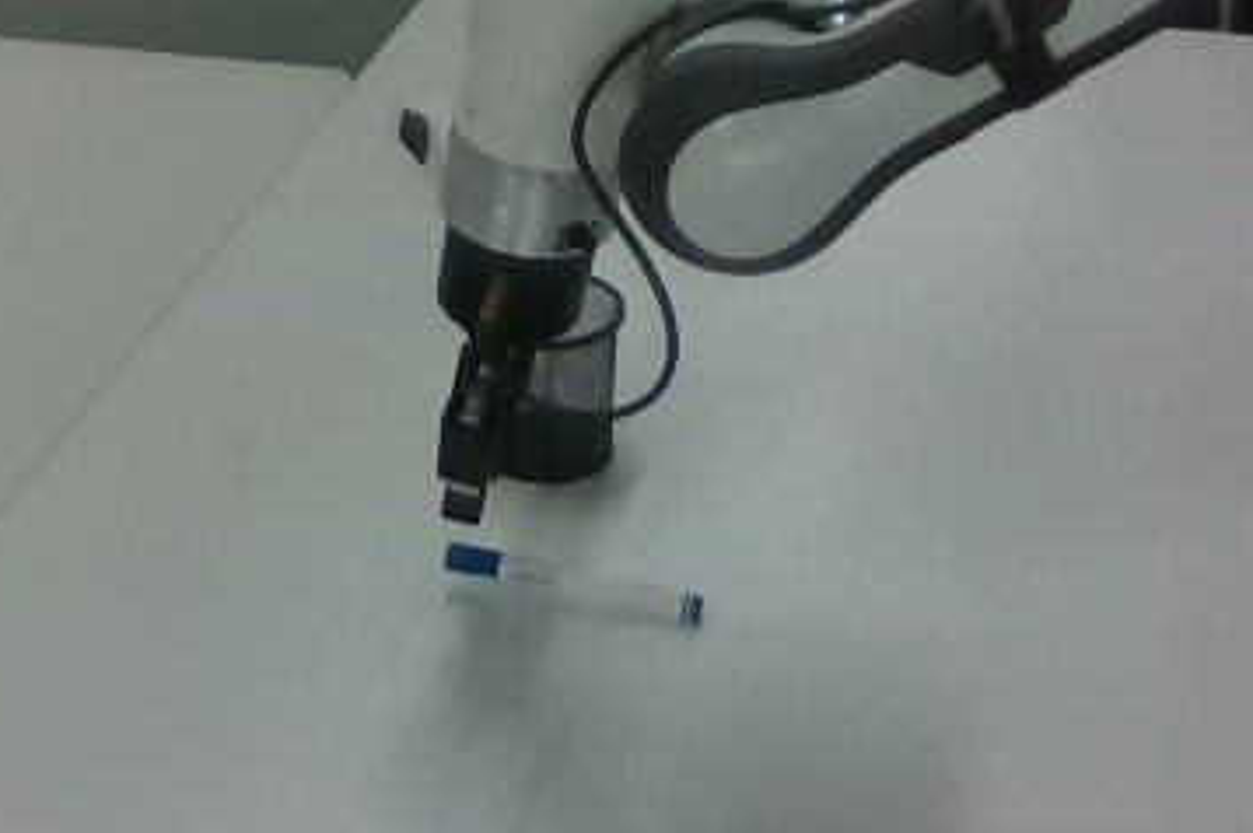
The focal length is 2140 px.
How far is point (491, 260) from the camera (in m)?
1.012
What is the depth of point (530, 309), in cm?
102.4
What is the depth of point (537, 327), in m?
1.031
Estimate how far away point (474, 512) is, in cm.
112.4
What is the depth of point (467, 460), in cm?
106.1
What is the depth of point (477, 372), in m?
1.050
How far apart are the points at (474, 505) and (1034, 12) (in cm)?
40.3
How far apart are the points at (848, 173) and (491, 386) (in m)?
0.246
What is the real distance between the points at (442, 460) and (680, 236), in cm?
22.1
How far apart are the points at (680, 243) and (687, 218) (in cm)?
1.9
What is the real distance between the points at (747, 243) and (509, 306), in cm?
17.2
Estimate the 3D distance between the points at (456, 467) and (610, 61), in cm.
23.4
